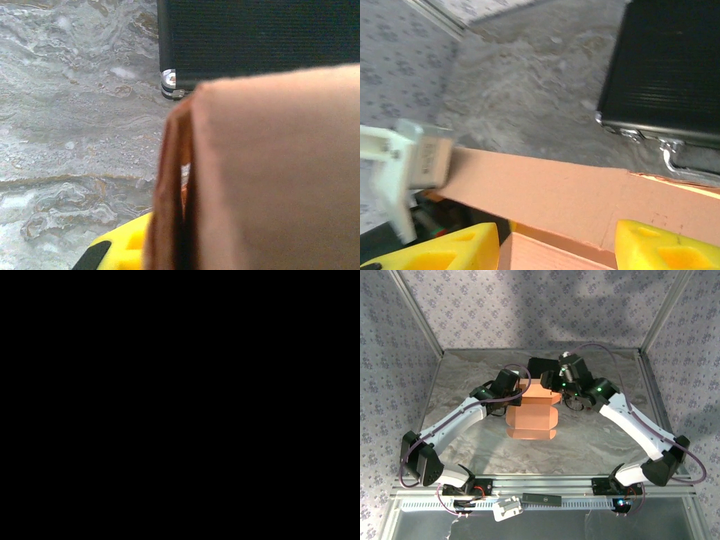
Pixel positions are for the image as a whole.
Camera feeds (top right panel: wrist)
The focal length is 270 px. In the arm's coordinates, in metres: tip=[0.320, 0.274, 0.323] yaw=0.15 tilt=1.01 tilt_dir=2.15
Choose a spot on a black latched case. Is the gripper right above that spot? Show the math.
Black latched case: pixel (691, 63)
Spot straight below the gripper: (587, 238)
Offset right in the picture ~ 0.052 m
Offset up in the picture ~ 0.205 m
Picture right, in the arm's axes = (cos(yaw), sin(yaw)) = (cos(0.15), sin(0.15)) = (0.989, 0.149)
Picture up, in the arm's axes = (-sin(yaw), cos(yaw)) = (-0.149, 0.989)
Move = offset right * picture right + offset up * picture up = 0.052 * (0.989, 0.149) + 0.205 * (-0.149, 0.989) = (0.021, 0.210) m
Target = tip + move = (0.320, 0.274) + (0.021, 0.210) = (0.341, 0.484) m
Distance to move = sqrt(0.021**2 + 0.210**2) = 0.211 m
Lined up (within 0.02 m)? 0.211 >= 0.02, so no
